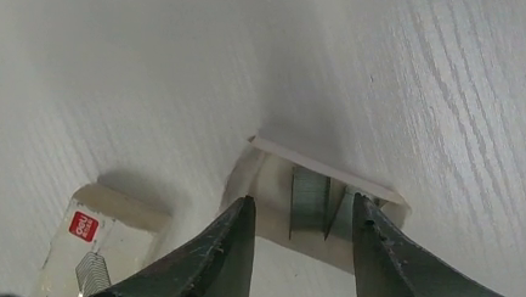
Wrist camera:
How far is it from the fingertips to the red label at x=81, y=227?
[A] 15.8 cm
[B] 7.3 cm
[C] 23.4 cm
[D] 10.7 cm
[B] 7.3 cm
How far should you strafe to line up with the small white staple box at x=103, y=242?
[A] 6.6 cm to the left
[B] 6.6 cm to the right
[A] 6.6 cm to the left
